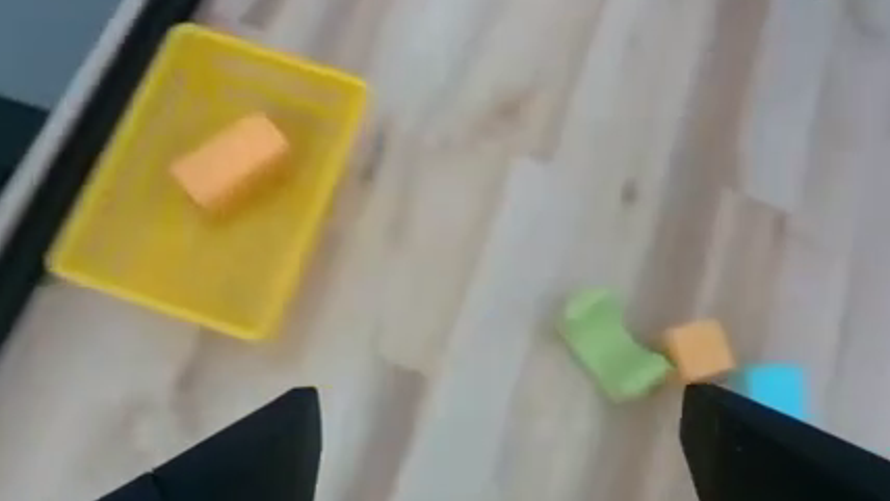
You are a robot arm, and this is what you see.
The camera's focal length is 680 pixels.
Of left or right, which half of the picture lacks the light green block at pixel (629, 368)?
1) left 2) right
1
If you had to point to where the small orange cube at pixel (693, 341) isn't, would you point right or left of centre?
1) right 2) left
2
